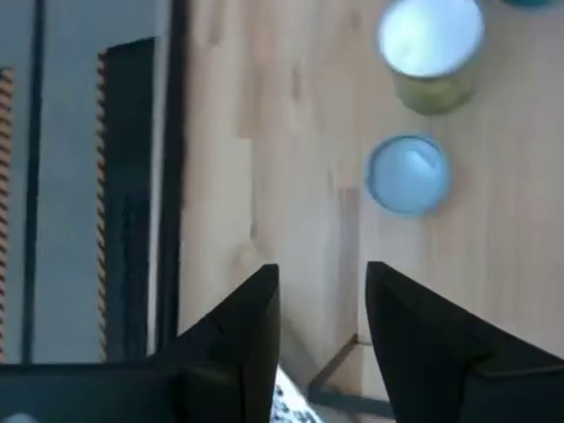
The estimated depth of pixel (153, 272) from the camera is fifty-one centimetres.
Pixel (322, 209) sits forty-four centimetres from the camera.
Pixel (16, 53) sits one hundred ninety-two centimetres from the camera.
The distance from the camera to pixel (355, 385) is forty-two centimetres.
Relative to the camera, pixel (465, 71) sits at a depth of twenty-nine centimetres.
